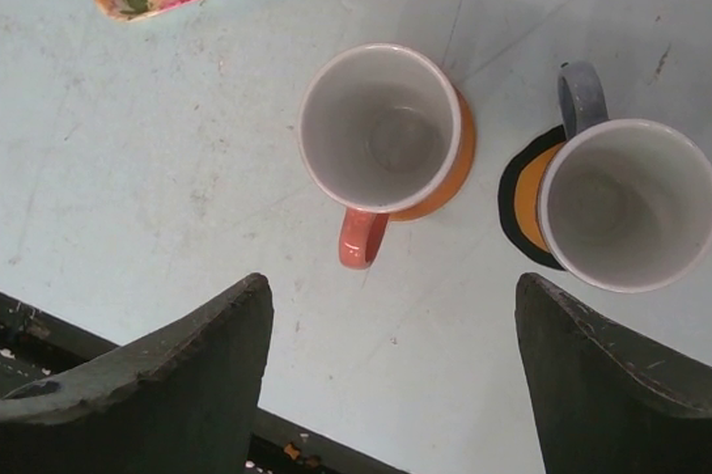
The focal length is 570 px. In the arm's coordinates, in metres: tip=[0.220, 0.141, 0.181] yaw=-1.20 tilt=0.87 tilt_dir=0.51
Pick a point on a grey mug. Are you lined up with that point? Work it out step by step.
Grey mug: at (626, 204)
Where the gripper would land if lowered vertically: (444, 237)
Error right in the picture ~ 0.096 m
Error up in the picture ~ 0.018 m
Picture right, in the arm's axes = (cos(yaw), sin(yaw)) = (cos(-1.20), sin(-1.20)) = (0.362, -0.932)
Picture up, in the arm's axes = (-sin(yaw), cos(yaw)) = (0.932, 0.362)
Move = error right * picture right + error up * picture up = 0.096 * (0.362, -0.932) + 0.018 * (0.932, 0.362) = (0.052, -0.083) m
Goal = tip + move = (0.220, 0.141) + (0.052, -0.083) = (0.272, 0.058) m
Length of the move = sqrt(0.052**2 + (-0.083)**2) = 0.098 m
Lined up (within 0.02 m)? 0.098 >= 0.02, so no
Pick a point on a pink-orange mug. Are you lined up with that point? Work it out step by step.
Pink-orange mug: at (384, 140)
Where the gripper would land if lowered vertically: (444, 237)
Error right in the picture ~ -0.032 m
Error up in the picture ~ 0.055 m
Picture right, in the arm's axes = (cos(yaw), sin(yaw)) = (cos(-1.20), sin(-1.20)) = (0.362, -0.932)
Picture up, in the arm's axes = (-sin(yaw), cos(yaw)) = (0.932, 0.362)
Move = error right * picture right + error up * picture up = -0.032 * (0.362, -0.932) + 0.055 * (0.932, 0.362) = (0.040, 0.050) m
Goal = tip + move = (0.220, 0.141) + (0.040, 0.050) = (0.260, 0.191) m
Length of the move = sqrt(0.040**2 + 0.050**2) = 0.064 m
Lined up (within 0.02 m)? 0.064 >= 0.02, so no
